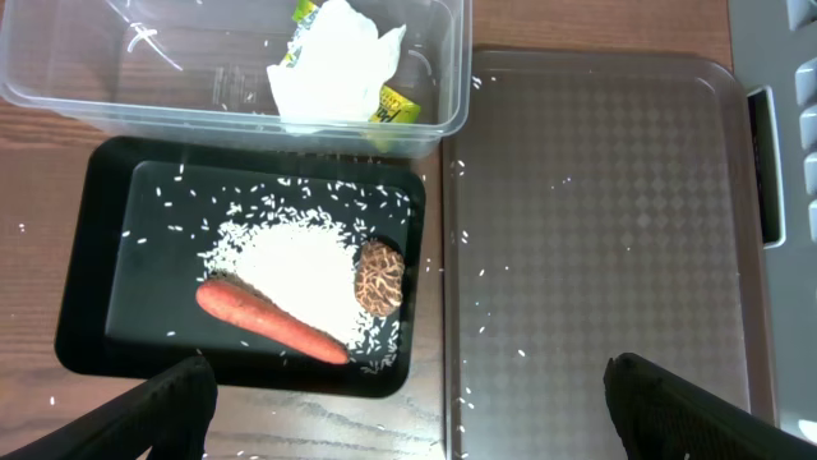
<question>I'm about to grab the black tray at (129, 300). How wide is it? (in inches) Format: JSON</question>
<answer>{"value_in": 10.9}</answer>
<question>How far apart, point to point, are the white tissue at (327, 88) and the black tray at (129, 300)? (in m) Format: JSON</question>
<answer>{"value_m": 0.248}</answer>
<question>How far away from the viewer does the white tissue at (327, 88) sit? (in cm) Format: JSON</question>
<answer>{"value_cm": 34.1}</answer>
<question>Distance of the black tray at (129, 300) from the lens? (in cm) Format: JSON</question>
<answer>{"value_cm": 35.2}</answer>
